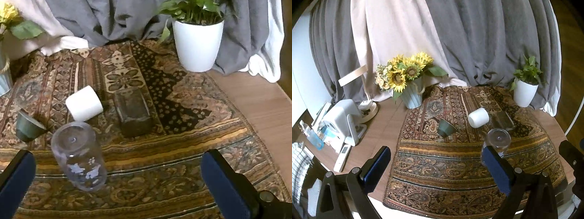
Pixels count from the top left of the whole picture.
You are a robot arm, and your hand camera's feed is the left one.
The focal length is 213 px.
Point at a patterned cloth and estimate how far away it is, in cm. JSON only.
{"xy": [149, 200], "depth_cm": 31.3}
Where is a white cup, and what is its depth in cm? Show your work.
Pixel: (84, 107)
Edges: (69, 113), (98, 97)
Apparent size = sqrt((98 - 69)^2 + (113 - 97)^2) = 33 px
Real size: about 6.9 cm
Depth = focal length * real size / apparent size = 213 * 6.9 / 33 = 44.5 cm
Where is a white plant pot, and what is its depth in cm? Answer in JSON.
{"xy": [197, 46], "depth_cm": 50.2}
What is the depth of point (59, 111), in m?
0.513
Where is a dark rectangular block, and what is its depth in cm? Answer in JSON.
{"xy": [132, 112], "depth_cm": 40.8}
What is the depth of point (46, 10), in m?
0.638
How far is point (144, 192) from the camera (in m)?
0.325
